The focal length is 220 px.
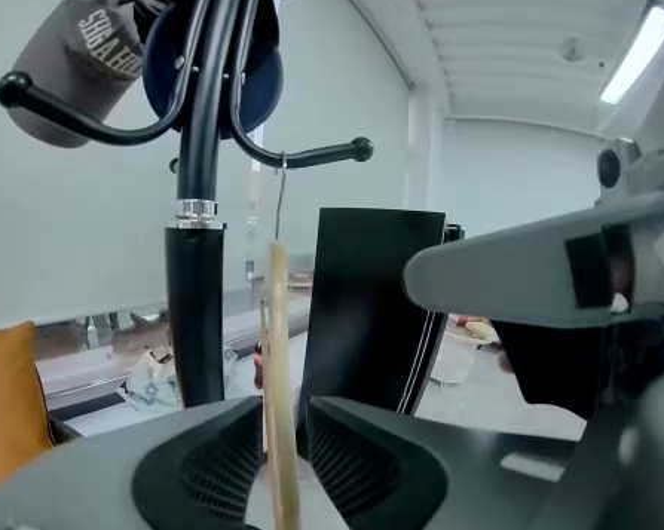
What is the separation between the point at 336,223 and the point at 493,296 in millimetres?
599

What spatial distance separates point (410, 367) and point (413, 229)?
1.187ft

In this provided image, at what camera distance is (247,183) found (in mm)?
684

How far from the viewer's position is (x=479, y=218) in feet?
8.59

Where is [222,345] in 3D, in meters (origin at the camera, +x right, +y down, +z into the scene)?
(-0.100, 0.074, 0.182)

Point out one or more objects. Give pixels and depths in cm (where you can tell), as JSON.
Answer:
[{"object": "coat stand", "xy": [195, 282], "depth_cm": 15.1}, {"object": "clothes hanger", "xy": [278, 360]}]

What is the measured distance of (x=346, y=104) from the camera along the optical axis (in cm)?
111.0

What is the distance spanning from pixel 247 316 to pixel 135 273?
0.88 m

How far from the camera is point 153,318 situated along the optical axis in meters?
0.73

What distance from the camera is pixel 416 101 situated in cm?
197.6

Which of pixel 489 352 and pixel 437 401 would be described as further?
pixel 489 352

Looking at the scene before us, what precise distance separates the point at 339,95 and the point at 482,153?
2.43 metres

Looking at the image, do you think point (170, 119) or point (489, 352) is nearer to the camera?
point (170, 119)

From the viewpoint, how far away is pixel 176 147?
0.47 m

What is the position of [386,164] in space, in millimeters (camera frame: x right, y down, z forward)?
(424, -758, 1655)

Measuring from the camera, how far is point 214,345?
17.0 centimetres

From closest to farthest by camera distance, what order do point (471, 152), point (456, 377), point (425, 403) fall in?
1. point (425, 403)
2. point (456, 377)
3. point (471, 152)

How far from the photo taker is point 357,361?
65.1cm
